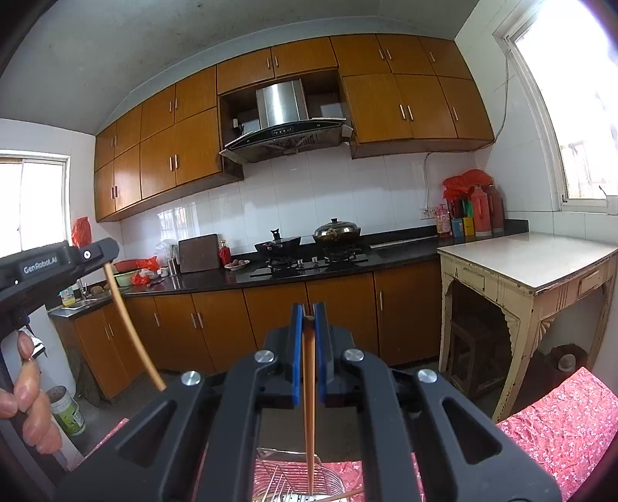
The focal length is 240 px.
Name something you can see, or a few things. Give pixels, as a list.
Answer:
- red floral cloth (560, 425)

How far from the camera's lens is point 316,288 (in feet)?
4.254

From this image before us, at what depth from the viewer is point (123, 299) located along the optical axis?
147.5 cm

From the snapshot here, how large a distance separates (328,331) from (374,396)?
0.041 m

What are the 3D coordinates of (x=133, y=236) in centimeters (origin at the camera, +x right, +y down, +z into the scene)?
(-186.8, -16.3, 203.5)

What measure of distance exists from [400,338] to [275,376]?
143.5cm

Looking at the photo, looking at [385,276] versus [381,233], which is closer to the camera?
[385,276]

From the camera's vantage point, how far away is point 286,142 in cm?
145.7

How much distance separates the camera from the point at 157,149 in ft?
4.876

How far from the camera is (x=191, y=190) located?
5.760ft

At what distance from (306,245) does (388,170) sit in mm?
873

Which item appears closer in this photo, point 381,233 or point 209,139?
point 209,139

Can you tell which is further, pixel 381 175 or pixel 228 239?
pixel 228 239

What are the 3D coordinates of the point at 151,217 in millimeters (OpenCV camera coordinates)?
(-1552, -344, 1976)

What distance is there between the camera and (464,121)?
4.036ft

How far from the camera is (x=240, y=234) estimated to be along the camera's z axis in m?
1.885

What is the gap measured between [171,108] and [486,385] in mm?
2840

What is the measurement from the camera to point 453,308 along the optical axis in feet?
3.714
